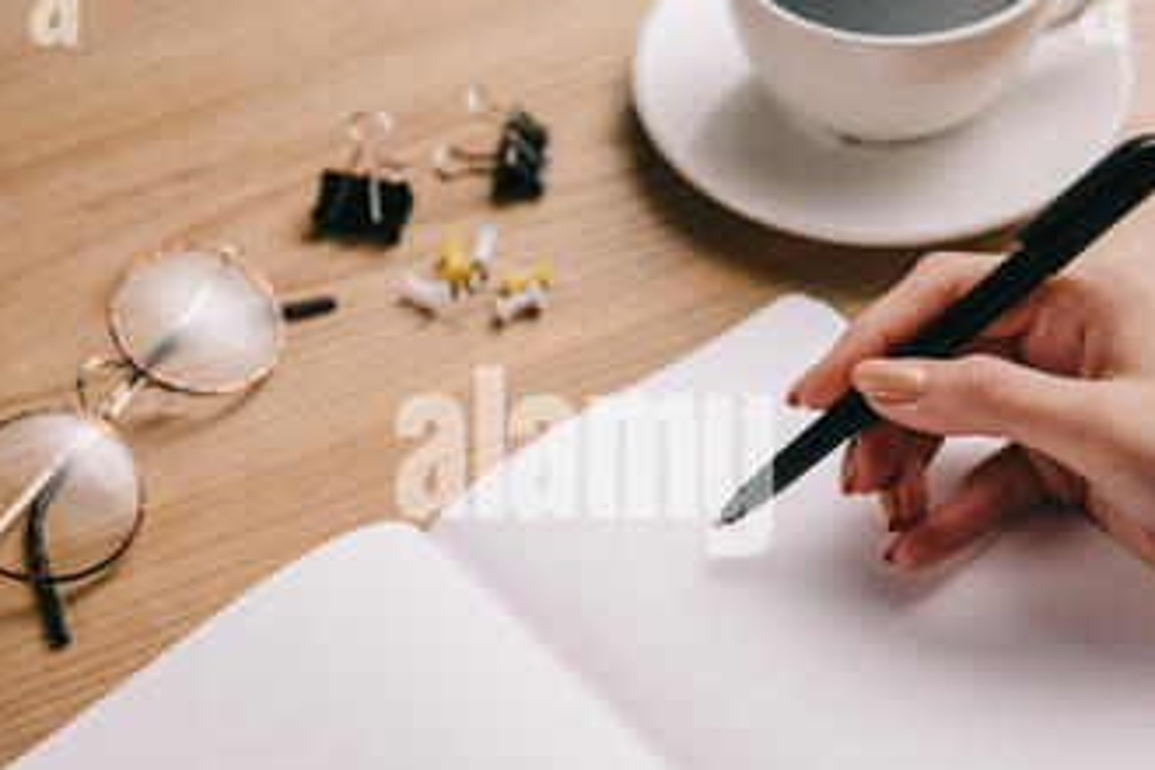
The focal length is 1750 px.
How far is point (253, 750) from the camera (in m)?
0.400
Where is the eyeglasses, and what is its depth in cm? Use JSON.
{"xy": [82, 453], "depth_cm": 45.5}
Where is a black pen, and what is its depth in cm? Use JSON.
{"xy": [988, 295], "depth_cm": 40.4}
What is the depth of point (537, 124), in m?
0.510
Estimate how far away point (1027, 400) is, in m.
0.399
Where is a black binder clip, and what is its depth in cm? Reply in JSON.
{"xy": [365, 187], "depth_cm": 49.4}
